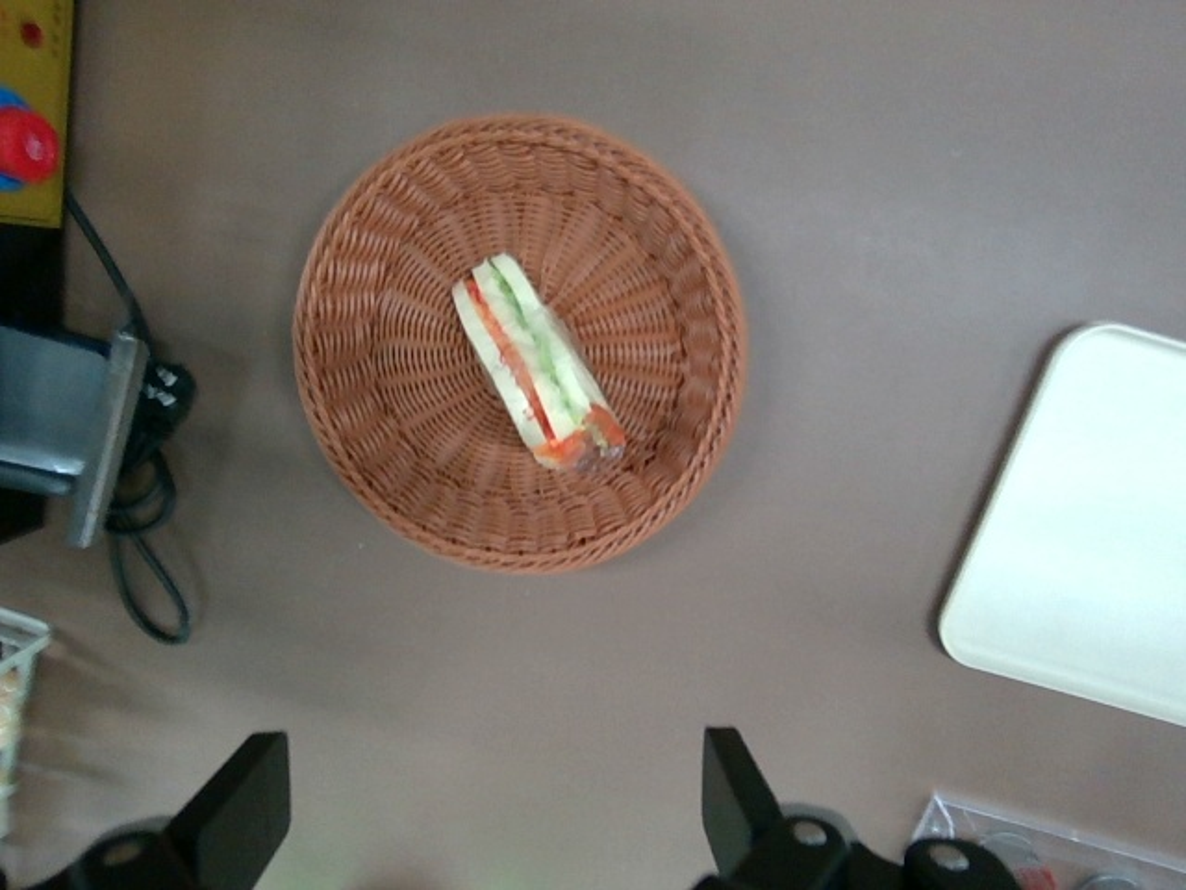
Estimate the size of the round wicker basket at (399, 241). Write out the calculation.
Real span ≈ 29.3 cm
Opposite edges: (519, 117), (519, 572)
Span in the image = 572 − 117 = 455 px
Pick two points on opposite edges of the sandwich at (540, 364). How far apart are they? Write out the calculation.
Real span ≈ 5.2 cm
Opposite edges: (496, 389), (572, 347)
Span in the image = √((572 − 496)² + (389 − 347)²) = 87 px
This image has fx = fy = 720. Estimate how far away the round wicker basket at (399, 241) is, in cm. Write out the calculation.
Distance from the camera = focal length × real span / span in the image = 720 × 29.3 / 455 = 46.4 cm
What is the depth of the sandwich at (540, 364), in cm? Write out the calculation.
Distance from the camera = focal length × real span / span in the image = 720 × 5.2 / 87 = 43.0 cm
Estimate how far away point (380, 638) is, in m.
0.571
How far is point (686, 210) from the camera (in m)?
0.442
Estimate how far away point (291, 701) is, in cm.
58.8
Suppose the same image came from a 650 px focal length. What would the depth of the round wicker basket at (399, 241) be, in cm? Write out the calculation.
Distance from the camera = focal length × real span / span in the image = 650 × 29.3 / 455 = 41.9 cm
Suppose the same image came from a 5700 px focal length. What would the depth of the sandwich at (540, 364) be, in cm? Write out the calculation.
Distance from the camera = focal length × real span / span in the image = 5700 × 5.2 / 87 = 340.7 cm
